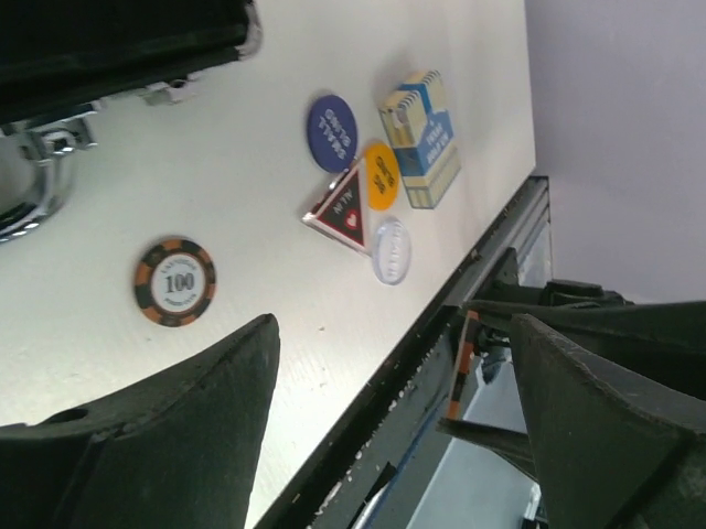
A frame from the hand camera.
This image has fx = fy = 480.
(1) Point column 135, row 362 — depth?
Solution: 8.3 inches.
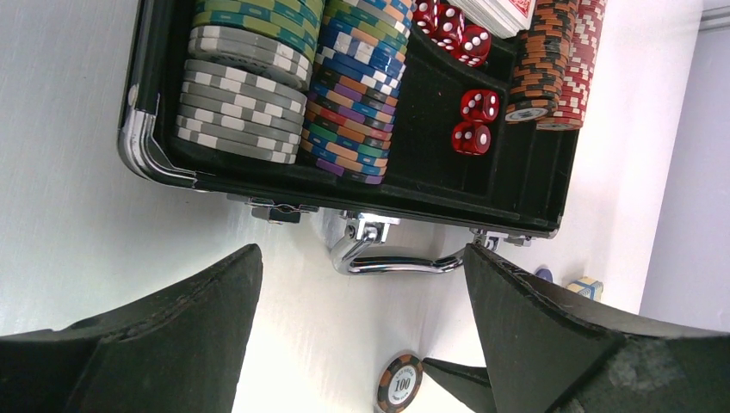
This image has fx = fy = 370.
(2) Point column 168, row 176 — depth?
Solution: 4.2 inches.
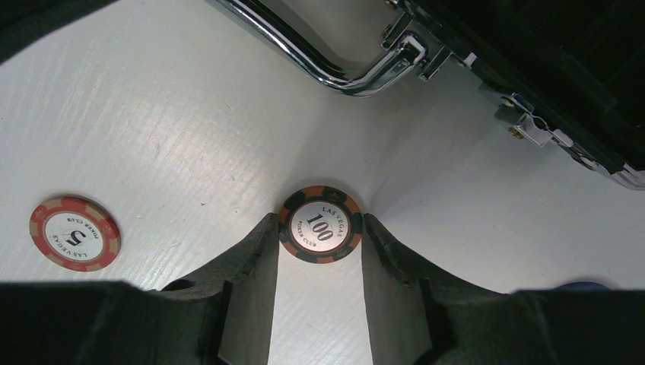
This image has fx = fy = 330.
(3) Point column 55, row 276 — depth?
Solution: 6.5 inches.
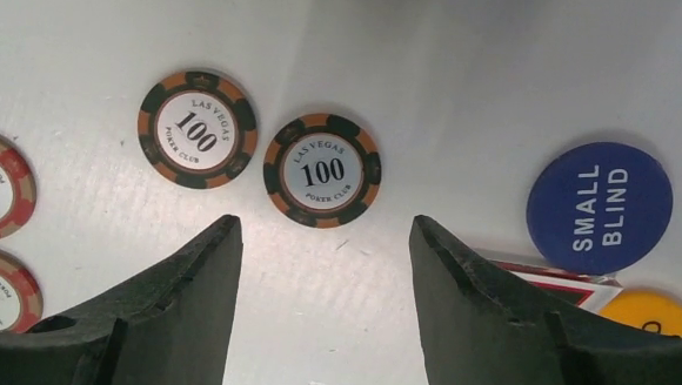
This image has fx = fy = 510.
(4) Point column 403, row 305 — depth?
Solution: 7.5 inches.
